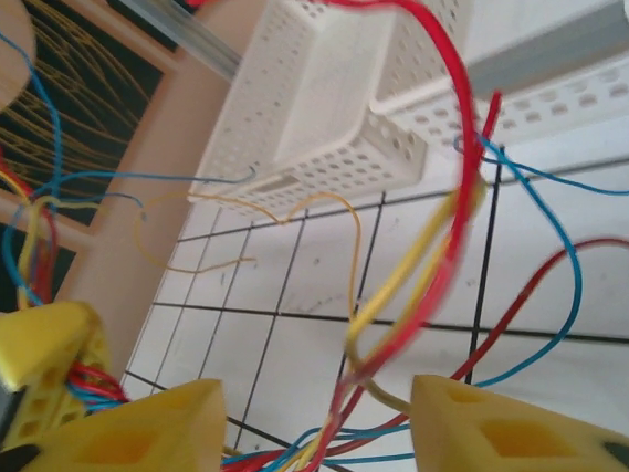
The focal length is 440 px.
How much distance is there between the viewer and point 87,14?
0.695m

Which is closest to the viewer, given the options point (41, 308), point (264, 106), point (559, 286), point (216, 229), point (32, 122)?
point (41, 308)

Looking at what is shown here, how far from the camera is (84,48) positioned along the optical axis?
687 millimetres

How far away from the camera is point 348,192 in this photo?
38.0 cm

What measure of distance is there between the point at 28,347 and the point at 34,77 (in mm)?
621

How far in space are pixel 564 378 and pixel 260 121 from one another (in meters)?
0.434

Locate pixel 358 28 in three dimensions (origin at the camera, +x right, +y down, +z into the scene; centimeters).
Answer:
(5.4, -25.2, 52.9)

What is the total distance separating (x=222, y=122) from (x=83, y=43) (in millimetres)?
361

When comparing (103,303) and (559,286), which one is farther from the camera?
(103,303)

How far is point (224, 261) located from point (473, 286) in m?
0.331

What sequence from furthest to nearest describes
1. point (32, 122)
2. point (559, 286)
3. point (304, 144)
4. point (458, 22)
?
point (32, 122) > point (304, 144) > point (458, 22) > point (559, 286)

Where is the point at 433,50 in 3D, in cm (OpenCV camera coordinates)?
(9.4, -14.5, 34.3)

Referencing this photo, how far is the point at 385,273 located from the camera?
0.329 m

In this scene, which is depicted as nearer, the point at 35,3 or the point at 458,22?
the point at 458,22

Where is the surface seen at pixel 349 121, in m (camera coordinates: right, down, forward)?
(0.037, -0.119, 0.453)

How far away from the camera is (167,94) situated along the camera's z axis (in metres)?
0.769

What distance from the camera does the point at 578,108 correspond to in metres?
0.250

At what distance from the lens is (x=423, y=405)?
0.278 ft

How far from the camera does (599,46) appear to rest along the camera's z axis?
195mm

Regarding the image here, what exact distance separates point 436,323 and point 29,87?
2.183ft

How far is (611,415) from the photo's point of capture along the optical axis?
7.63 inches

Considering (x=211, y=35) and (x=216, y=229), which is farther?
(x=211, y=35)

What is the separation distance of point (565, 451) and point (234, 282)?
44.5 cm
